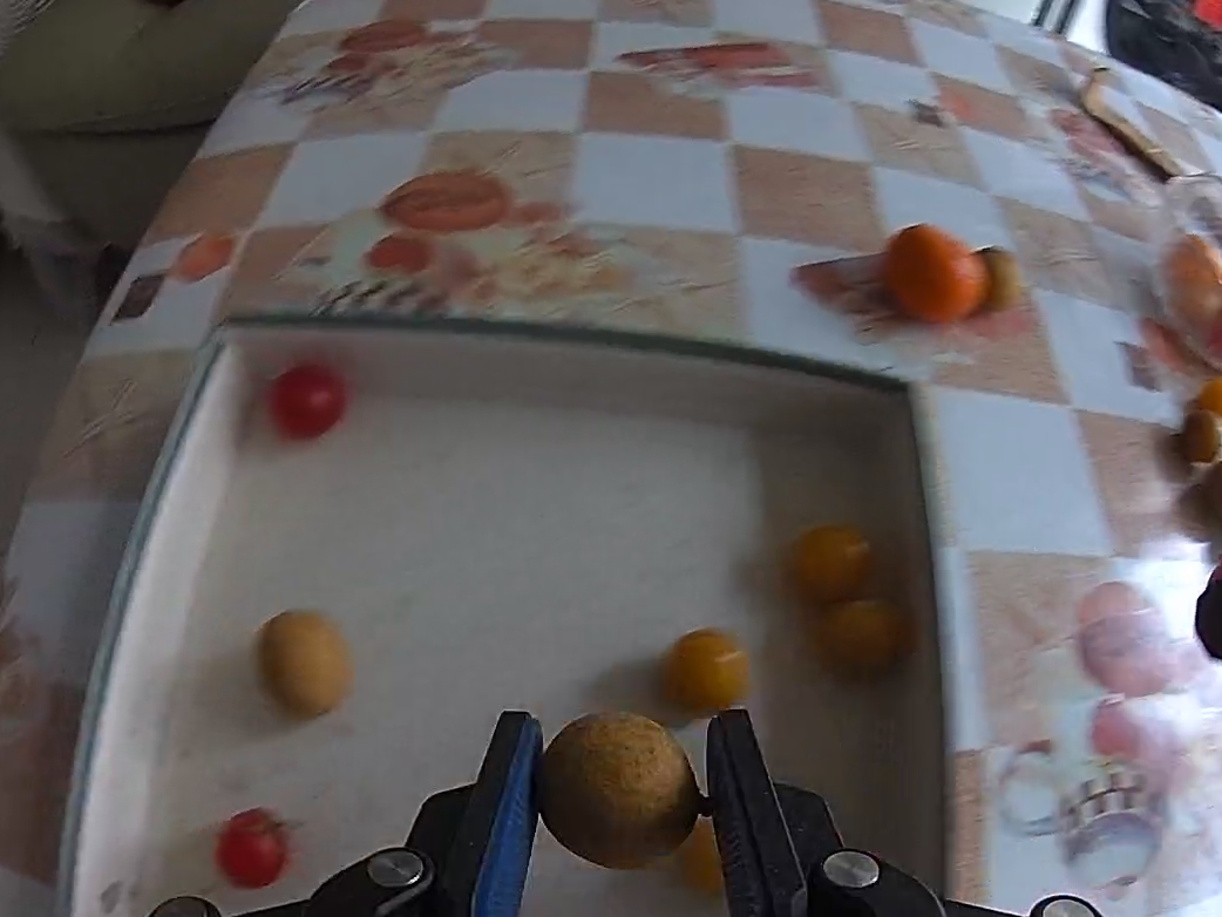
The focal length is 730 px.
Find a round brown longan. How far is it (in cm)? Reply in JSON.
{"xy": [618, 792], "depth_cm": 10.2}
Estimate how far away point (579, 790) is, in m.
0.10
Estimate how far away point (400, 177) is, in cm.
26.2
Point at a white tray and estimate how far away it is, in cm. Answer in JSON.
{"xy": [909, 500], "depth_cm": 18.6}
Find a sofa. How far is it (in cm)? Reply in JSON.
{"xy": [149, 51], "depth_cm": 51.2}
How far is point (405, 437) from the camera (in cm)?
21.0
